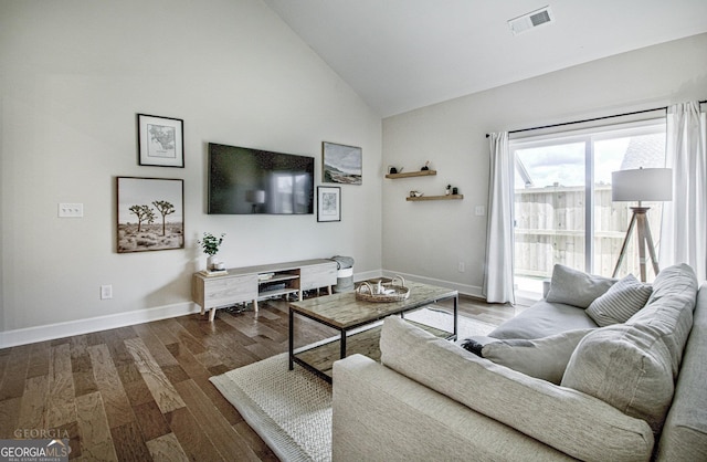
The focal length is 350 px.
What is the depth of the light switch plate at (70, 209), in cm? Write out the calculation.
Edges: (57, 210), (83, 210)
Real span ≈ 23.5 cm
Apparent span = 83 - 57 = 26 px
Depth = focal length · real span / apparent span = 350 · 23.5 / 26 = 316.3 cm
